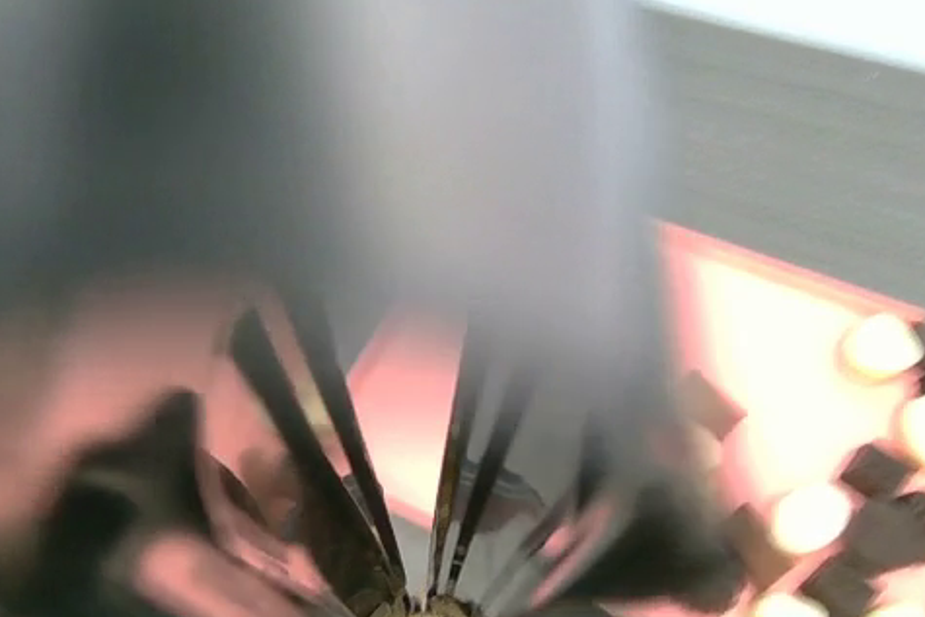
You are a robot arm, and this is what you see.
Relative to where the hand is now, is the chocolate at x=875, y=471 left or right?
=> Hmm, right.
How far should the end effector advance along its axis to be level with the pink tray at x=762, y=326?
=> The pink tray at x=762, y=326: 22.7 cm.
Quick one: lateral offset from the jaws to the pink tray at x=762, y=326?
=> From here, 17.9 cm right.
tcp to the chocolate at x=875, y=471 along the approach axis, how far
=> Approximately 13.3 cm.
